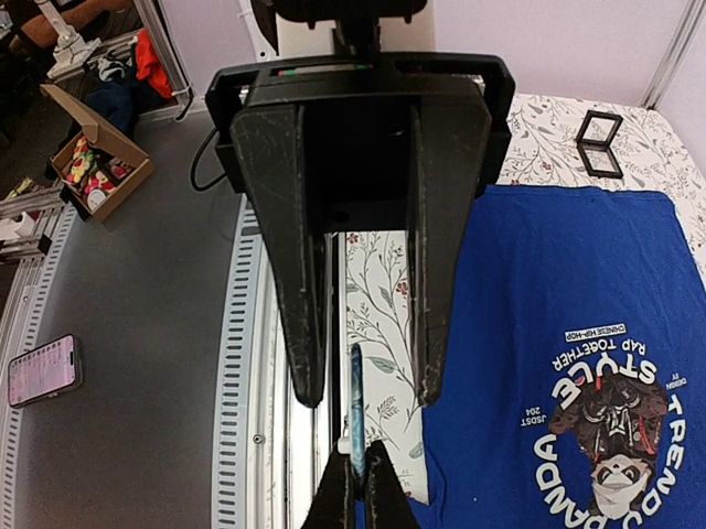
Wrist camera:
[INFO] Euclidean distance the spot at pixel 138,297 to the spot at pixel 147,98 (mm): 432
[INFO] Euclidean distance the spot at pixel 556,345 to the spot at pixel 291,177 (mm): 403
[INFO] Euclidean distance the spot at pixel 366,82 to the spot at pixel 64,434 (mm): 540
